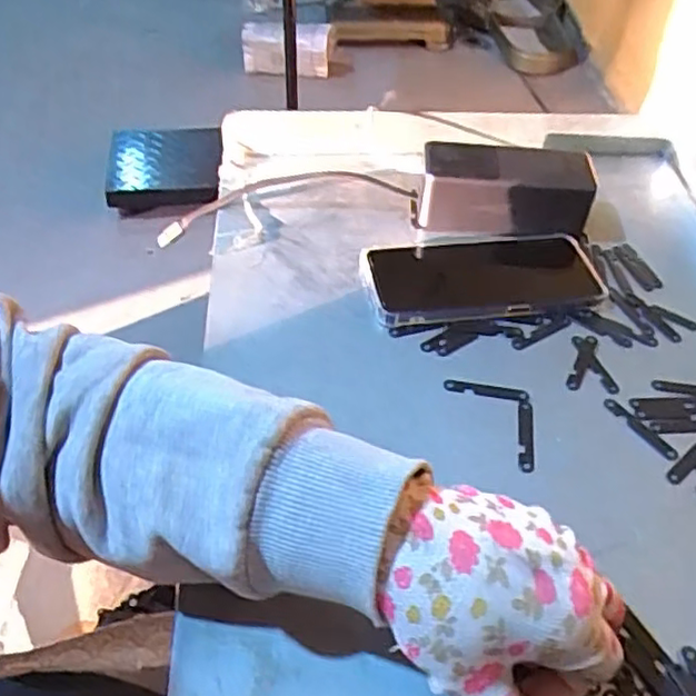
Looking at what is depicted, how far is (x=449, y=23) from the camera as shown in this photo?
2.402 m

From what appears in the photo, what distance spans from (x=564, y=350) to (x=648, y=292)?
0.099 metres

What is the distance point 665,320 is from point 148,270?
149.4 centimetres

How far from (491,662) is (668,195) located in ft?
1.556

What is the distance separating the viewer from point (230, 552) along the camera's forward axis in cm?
28.6

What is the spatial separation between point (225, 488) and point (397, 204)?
0.348 meters

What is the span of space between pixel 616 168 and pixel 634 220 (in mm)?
65

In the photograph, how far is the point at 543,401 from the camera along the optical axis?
448 millimetres

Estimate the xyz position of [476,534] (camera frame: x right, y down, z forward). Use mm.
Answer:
(50, 73, 284)

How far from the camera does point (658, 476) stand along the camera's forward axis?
1.351 ft

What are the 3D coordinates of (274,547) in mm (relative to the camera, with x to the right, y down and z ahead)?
(-29, 79, 287)

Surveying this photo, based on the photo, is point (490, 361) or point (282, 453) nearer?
point (282, 453)

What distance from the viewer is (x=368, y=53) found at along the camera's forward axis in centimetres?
241.3

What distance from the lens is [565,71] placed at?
2.413 meters

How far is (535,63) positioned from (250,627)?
240.8cm

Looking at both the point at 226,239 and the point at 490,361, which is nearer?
the point at 490,361

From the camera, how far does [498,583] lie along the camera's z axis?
0.273m

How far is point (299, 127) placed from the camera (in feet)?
2.002

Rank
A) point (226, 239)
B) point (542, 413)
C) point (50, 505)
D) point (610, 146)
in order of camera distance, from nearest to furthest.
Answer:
point (50, 505), point (542, 413), point (226, 239), point (610, 146)

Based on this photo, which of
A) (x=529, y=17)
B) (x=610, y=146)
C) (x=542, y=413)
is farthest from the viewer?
(x=529, y=17)

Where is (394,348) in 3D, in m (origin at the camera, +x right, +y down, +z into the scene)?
(0.030, 0.000, 0.478)

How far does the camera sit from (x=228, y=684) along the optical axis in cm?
32.7

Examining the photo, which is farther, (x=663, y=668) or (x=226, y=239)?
(x=226, y=239)
